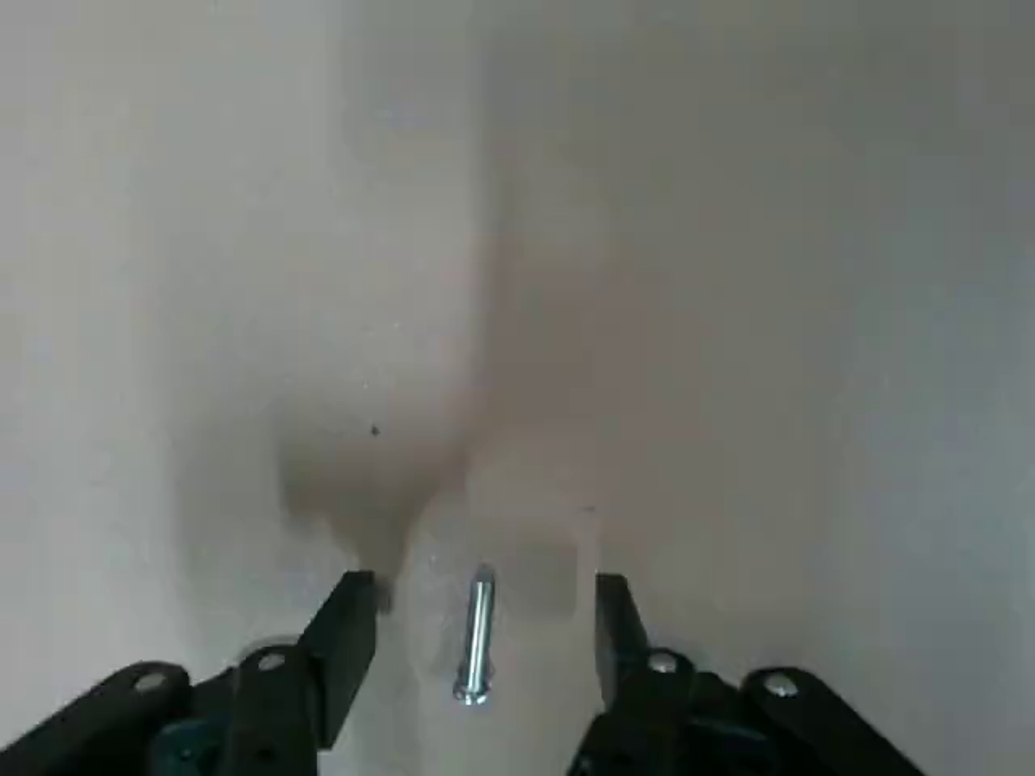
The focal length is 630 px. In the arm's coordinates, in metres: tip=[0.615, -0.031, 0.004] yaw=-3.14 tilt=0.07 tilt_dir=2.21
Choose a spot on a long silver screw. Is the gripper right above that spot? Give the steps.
Long silver screw: pixel (474, 637)
Where the gripper would land: (488, 583)
Gap right in the picture ~ -0.004 m
Gap up in the picture ~ -0.015 m
Picture right, in the arm's axes = (cos(yaw), sin(yaw)) = (cos(-3.14), sin(-3.14)) = (-1.000, -0.002)
Picture up, in the arm's axes = (-sin(yaw), cos(yaw)) = (0.002, -1.000)
Move = gap right * picture right + gap up * picture up = -0.004 * (-1.000, -0.002) + (-0.015) * (0.002, -1.000) = (0.004, 0.015) m
Goal = tip + move = (0.615, -0.031) + (0.004, 0.015) = (0.619, -0.016) m
Length of the move = sqrt(0.004**2 + 0.015**2) = 0.016 m
Lined up (within 0.02 m)? 0.016 < 0.02, so yes
